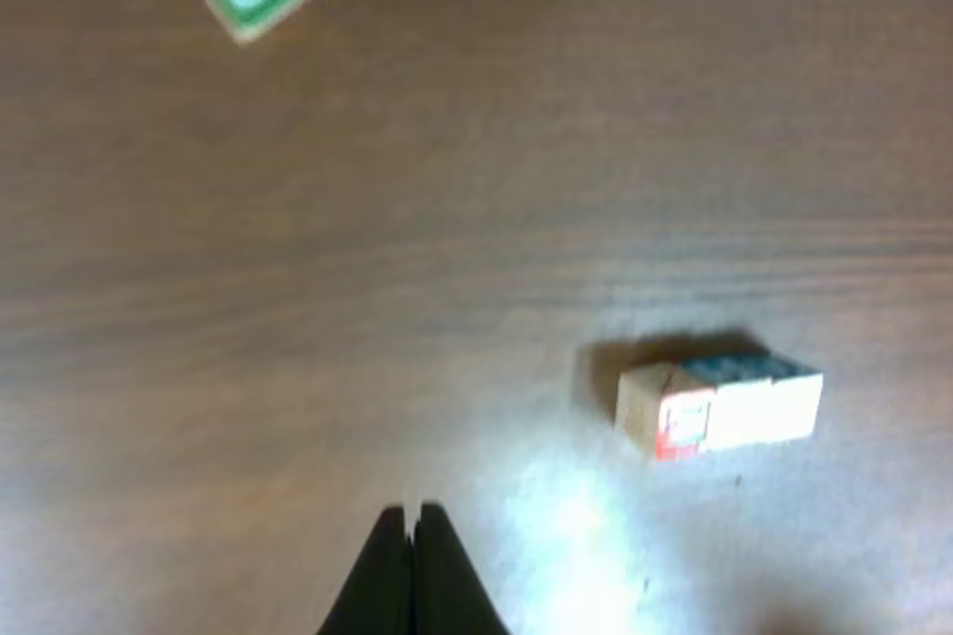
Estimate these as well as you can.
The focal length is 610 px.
Q: The block seen at (x=700, y=405): how wide (centimeters)? Round it. Tell me briefly.
A: The span of the block seen at (x=700, y=405) from edge to edge is 4 centimetres.
Q: what length is the block seen at (x=700, y=405)
Give it in centimeters. Round it. Tell me briefly.
A: Tip to tip, the block seen at (x=700, y=405) measures about 10 centimetres.
